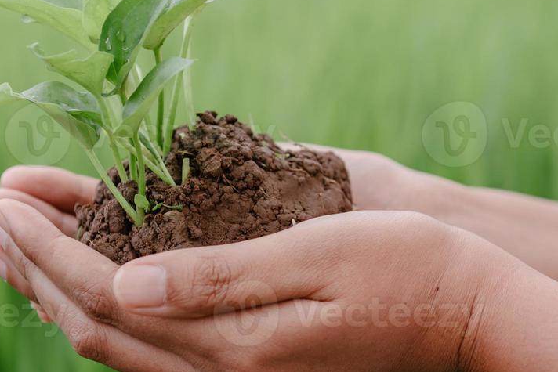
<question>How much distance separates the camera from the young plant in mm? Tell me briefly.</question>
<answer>366 mm from the camera.</answer>
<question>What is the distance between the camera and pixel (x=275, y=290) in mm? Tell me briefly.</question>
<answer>It's 345 mm away.</answer>
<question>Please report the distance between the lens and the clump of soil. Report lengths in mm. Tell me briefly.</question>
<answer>The depth is 396 mm.</answer>
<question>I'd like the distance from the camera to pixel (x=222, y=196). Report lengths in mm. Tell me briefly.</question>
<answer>It's about 396 mm away.</answer>
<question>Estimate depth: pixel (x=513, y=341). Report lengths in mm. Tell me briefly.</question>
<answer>I'd say 348 mm.</answer>
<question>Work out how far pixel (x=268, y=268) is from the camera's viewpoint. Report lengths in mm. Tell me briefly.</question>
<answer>Around 343 mm.</answer>
